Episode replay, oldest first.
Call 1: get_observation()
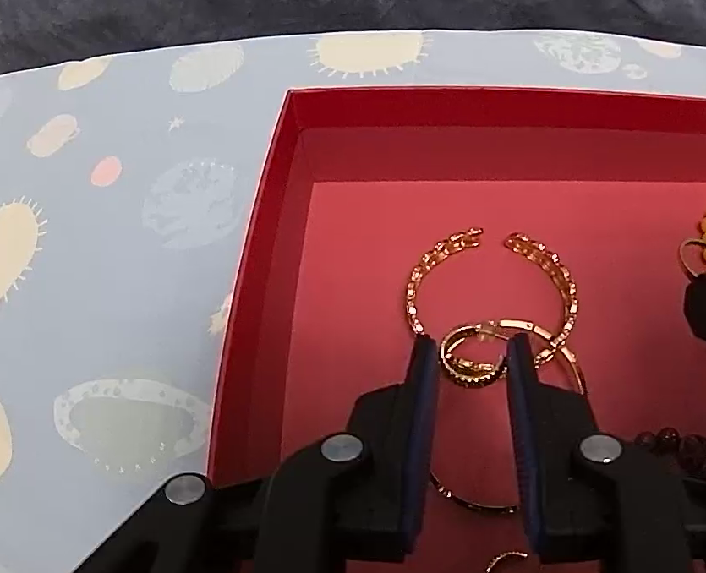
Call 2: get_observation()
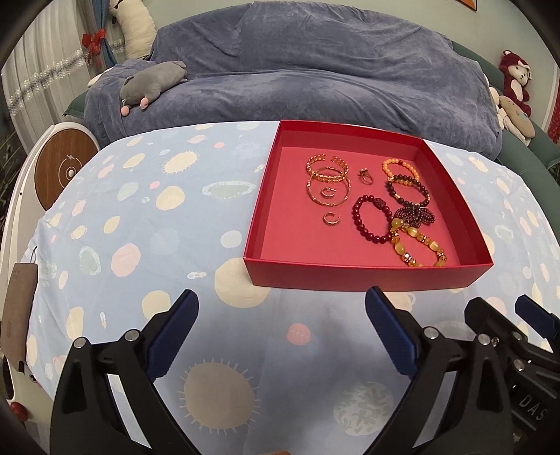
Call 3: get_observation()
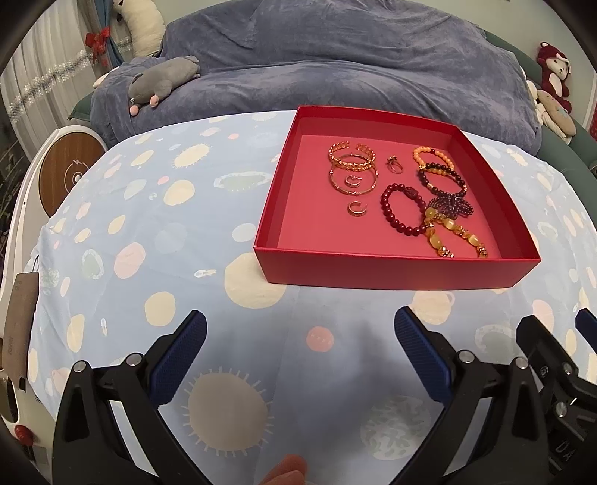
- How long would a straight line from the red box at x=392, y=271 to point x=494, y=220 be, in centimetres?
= 16.7
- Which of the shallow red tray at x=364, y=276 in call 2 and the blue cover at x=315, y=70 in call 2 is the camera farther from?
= blue cover
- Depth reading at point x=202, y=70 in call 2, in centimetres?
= 101.4
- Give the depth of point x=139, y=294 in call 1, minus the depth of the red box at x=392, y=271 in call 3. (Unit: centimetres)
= 5.7
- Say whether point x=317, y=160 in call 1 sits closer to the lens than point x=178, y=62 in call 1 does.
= Yes.
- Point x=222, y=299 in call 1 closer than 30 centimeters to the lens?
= Yes.
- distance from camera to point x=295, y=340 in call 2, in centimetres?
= 15.9
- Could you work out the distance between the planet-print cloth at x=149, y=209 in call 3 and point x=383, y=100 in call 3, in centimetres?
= 79.3
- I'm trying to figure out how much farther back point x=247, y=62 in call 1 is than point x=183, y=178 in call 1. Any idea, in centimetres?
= 4.1
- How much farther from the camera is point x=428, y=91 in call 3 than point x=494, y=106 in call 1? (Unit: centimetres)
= 47.3
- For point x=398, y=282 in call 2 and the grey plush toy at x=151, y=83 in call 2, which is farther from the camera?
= grey plush toy at x=151, y=83 in call 2
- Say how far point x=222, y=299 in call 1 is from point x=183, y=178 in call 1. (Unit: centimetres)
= 7.1
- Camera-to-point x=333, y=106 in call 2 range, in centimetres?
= 71.4
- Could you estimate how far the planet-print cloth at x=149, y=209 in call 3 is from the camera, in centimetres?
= 24.8
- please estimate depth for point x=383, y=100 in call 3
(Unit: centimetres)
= 66.5
